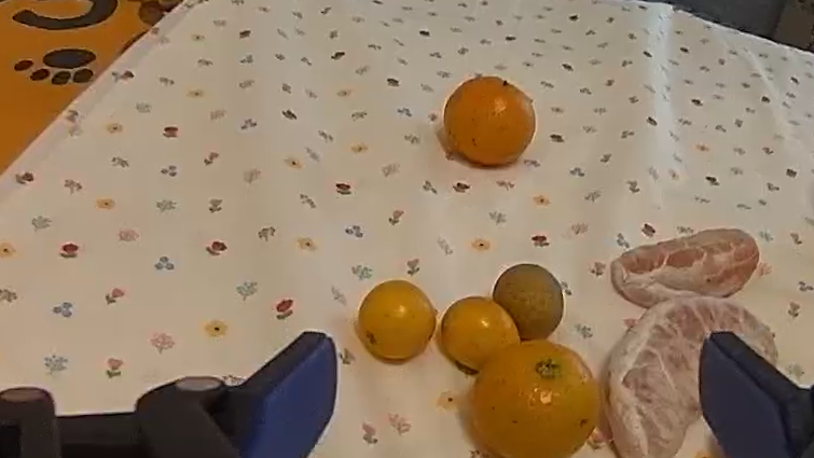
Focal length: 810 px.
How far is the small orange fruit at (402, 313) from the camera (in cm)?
26.0
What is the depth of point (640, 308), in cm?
30.9
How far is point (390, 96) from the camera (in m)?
0.393
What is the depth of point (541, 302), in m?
0.275
